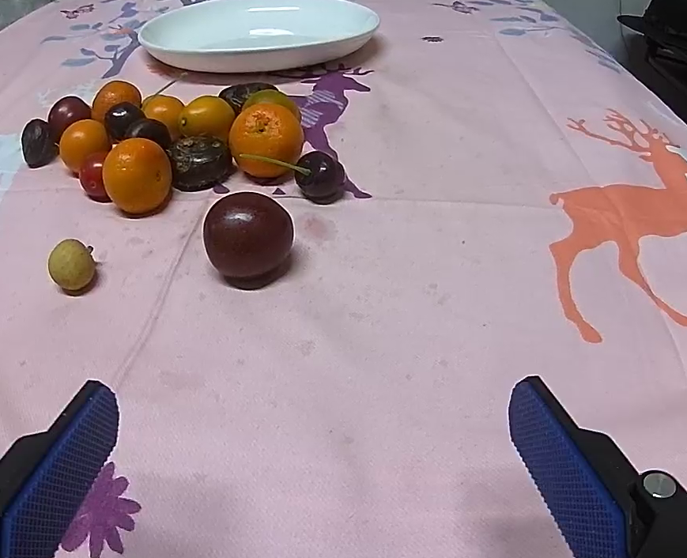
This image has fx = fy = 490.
I want the depth gap: how far behind point (x=543, y=106) is point (x=40, y=26)? Give it in inches. Leave out the unit.
Answer:
8.1
how far away is point (x=133, y=172) from the camera in this shot
Give it in inches. Leave out the unit.
Answer:
9.6
camera to point (x=70, y=480) distance pls
Give it in inches. Leave out the unit.
Answer:
3.1
what is distance of point (x=318, y=277) to the camera
Give it in inches. Leave out the unit.
Answer:
9.0
Under 7 in from the camera, point (x=224, y=52)?
Answer:
nope
what is distance between point (x=543, y=106) and point (x=133, y=172)
Give it in inches. Leave out the unit.
Answer:
12.8
Report the depth value at point (x=592, y=323). Give it in inches. Leave out the unit.
Answer:
8.2
